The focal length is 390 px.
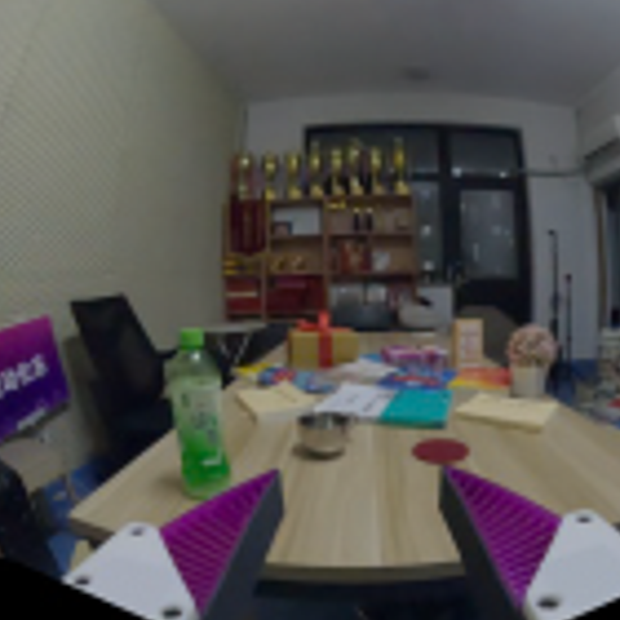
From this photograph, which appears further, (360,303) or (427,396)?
(360,303)

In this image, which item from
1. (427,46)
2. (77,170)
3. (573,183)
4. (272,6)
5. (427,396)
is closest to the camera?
(427,396)

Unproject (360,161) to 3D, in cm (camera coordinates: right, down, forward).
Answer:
(48.3, -151.1, 371.1)

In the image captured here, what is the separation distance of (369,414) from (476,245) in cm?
343.8

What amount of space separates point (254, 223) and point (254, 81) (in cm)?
149.0

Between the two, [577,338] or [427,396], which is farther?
[577,338]

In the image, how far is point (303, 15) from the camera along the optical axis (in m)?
2.34

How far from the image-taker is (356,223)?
3.71m

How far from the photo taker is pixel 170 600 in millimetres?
63

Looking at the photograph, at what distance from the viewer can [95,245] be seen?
76.21 inches

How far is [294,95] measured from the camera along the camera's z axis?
146.94 inches

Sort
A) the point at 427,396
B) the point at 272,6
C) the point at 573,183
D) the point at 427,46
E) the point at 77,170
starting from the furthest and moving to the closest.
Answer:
the point at 573,183, the point at 427,46, the point at 272,6, the point at 77,170, the point at 427,396

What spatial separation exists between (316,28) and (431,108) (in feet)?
5.44

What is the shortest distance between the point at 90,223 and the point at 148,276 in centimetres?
66.0

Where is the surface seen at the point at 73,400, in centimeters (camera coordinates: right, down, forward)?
(-126.1, 45.3, 170.1)

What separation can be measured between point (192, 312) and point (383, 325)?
5.291 ft

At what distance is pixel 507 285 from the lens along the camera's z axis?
3.62 metres

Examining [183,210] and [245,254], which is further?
[245,254]

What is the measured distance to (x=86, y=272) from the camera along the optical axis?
186.8 cm

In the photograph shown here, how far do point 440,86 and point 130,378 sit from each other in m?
3.83

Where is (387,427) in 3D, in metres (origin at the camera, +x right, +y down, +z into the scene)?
(0.138, 0.215, 0.675)

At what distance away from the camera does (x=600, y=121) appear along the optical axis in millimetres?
2775

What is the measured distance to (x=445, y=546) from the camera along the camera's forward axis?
1.086 ft
